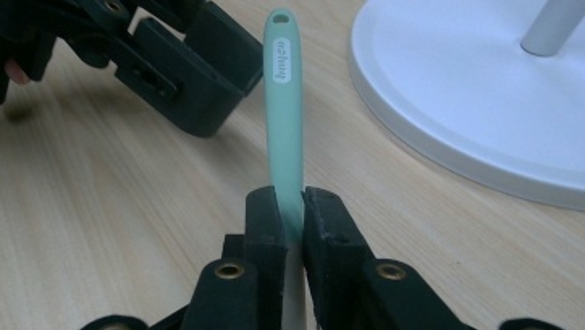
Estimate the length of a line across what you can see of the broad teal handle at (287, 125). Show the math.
True size ~ 1.1 cm
Opposite edges: (268, 125), (302, 125)
Apparent size = 302 - 268 = 34 px
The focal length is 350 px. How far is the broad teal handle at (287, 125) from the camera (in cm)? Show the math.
Distance from the camera = focal length * true size / apparent size = 350 * 1.1 / 34 = 11.3 cm
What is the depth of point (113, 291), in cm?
14.0
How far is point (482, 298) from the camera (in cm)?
13.0
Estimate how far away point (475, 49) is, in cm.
20.1
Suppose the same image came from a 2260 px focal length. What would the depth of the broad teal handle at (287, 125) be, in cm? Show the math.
Distance from the camera = focal length * true size / apparent size = 2260 * 1.1 / 34 = 73.1 cm
